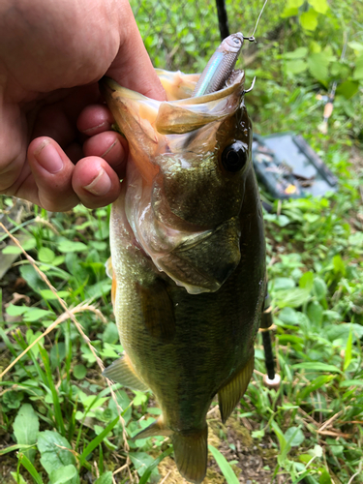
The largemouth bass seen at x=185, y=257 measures 10 cm across.
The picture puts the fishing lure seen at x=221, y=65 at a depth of 30 cm.
